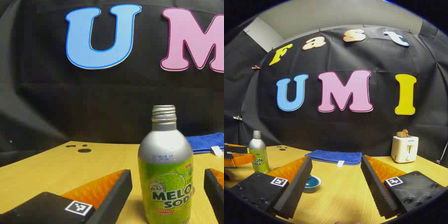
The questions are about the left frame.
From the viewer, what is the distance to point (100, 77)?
0.491 m

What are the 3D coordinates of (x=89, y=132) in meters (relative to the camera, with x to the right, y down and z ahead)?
(-0.081, 0.081, 0.552)

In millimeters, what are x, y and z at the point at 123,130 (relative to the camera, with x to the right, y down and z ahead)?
(36, 71, 529)

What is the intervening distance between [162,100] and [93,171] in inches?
12.52

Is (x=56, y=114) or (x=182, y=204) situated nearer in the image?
(x=182, y=204)

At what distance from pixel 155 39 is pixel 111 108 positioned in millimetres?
287

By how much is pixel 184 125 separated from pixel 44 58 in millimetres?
579

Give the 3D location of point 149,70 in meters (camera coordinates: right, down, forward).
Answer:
(0.112, -0.145, 0.458)

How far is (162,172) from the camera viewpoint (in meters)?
0.124

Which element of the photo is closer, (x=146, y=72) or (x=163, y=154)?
(x=163, y=154)

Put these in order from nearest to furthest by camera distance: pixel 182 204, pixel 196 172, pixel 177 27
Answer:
1. pixel 182 204
2. pixel 196 172
3. pixel 177 27

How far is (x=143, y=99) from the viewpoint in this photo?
48.6cm

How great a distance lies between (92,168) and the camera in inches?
14.49

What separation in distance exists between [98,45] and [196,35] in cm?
32.6

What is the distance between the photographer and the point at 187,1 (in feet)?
1.248

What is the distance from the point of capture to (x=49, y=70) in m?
0.525

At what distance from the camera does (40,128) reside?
565mm

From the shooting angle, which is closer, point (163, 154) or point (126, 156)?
point (163, 154)

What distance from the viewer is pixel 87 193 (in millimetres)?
104

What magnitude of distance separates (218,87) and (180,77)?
15.0cm

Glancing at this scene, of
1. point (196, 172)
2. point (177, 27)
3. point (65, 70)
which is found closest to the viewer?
point (196, 172)

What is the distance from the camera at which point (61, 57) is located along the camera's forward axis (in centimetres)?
50.7

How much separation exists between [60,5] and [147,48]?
17.01 inches
